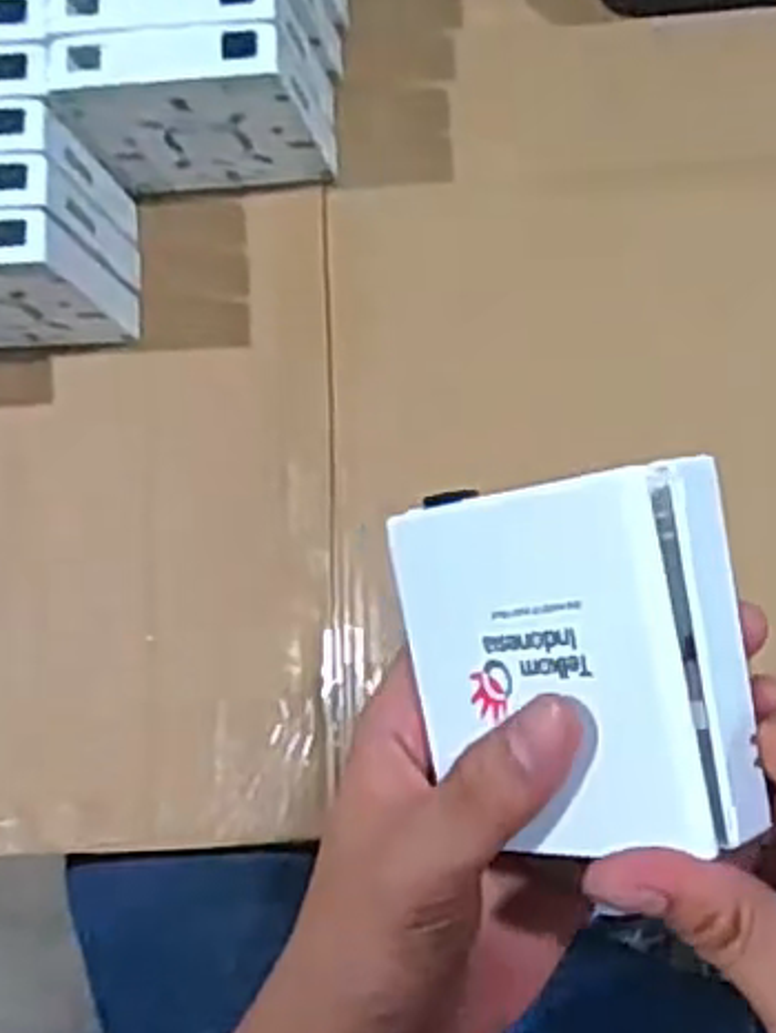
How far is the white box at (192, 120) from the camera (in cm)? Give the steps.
Edge pixels: (49, 106), (330, 87)
Physical size ≈ 11.2 cm
Size in the image = √((330 − 49)² + (106 − 87)²) = 282 px
Focal length ≈ 1270 px
Depth = focal length × physical size ÷ size in the image = 1270 × 11.2 ÷ 282 = 50.4 cm
